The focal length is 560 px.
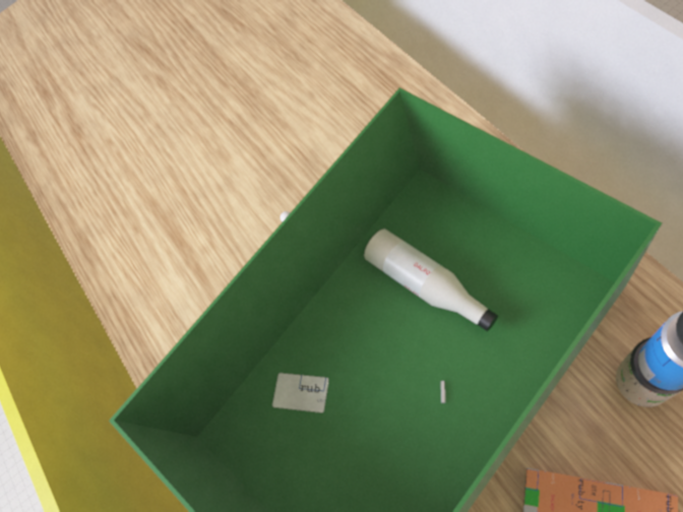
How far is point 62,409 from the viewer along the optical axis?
38.94 inches

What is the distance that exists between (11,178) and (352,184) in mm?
1179

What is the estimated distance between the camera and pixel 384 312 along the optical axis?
36.19 inches

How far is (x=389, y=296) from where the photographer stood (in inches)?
36.53

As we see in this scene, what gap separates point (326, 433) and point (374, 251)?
0.293 m

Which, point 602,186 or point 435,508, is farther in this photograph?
point 602,186

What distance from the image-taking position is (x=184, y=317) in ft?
3.337

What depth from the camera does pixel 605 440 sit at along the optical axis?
764mm

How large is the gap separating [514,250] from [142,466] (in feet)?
2.599

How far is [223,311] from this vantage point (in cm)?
78.1

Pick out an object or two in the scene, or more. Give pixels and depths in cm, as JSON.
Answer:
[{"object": "bottle", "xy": [425, 277], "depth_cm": 86.1}, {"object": "card", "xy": [301, 392], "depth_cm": 90.2}]

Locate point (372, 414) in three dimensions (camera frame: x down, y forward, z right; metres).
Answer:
(0.243, 0.860, 0.048)

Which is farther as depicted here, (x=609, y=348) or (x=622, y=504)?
(x=609, y=348)

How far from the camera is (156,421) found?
80.3 cm

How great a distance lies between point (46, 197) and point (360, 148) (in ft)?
2.499

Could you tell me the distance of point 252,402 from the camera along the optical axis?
918 mm

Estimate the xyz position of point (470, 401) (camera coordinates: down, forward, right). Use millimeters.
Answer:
(217, 829, 192)

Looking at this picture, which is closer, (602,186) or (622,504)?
(622,504)
